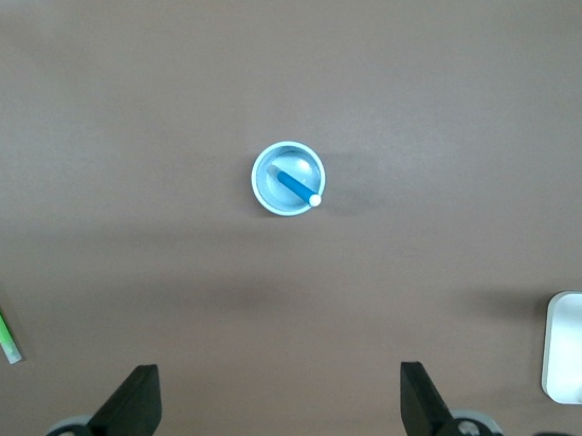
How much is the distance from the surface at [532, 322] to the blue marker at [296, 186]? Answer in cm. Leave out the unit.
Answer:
41.2
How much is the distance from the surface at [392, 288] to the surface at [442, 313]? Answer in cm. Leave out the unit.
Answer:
8.6
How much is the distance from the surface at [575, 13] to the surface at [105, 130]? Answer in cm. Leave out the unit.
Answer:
68.6
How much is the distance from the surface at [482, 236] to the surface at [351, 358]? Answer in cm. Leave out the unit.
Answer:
26.5
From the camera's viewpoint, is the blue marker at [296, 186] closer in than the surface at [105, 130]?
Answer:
yep
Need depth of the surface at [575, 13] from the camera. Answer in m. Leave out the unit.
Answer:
0.554
